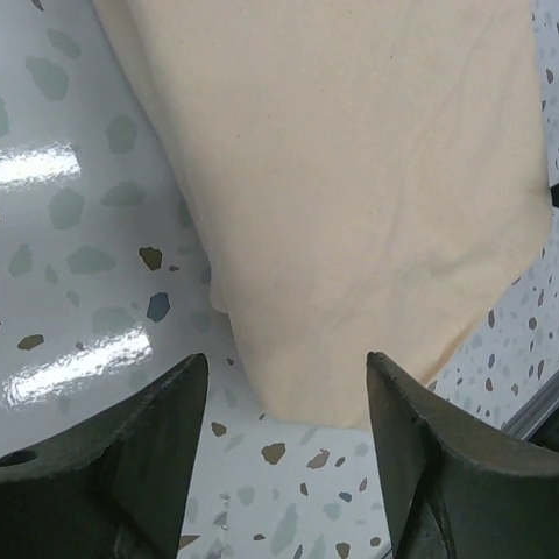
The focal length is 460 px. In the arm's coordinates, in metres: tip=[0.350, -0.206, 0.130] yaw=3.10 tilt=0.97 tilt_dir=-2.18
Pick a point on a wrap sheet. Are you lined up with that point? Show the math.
Wrap sheet: at (353, 142)
Going straight down, the gripper lands at: (155, 315)
Gap right in the image ≈ 0.076 m
Gap up in the image ≈ 0.089 m
Image right, in the arm's axes = (cos(yaw), sin(yaw)) = (cos(3.10), sin(3.10)) = (-0.999, 0.042)
Image up, in the arm's axes = (-sin(yaw), cos(yaw)) = (-0.042, -0.999)
Move = gap right · image right + gap up · image up = 0.076 · (-0.999, 0.042) + 0.089 · (-0.042, -0.999) = (-0.080, -0.086) m
Goal = tip + move = (0.350, -0.206) + (-0.080, -0.086) = (0.270, -0.292) m
Distance to move = √((-0.080)² + (-0.086)²) = 0.117 m
Lined up (within 0.02 m)? 0.117 ≥ 0.02, so no
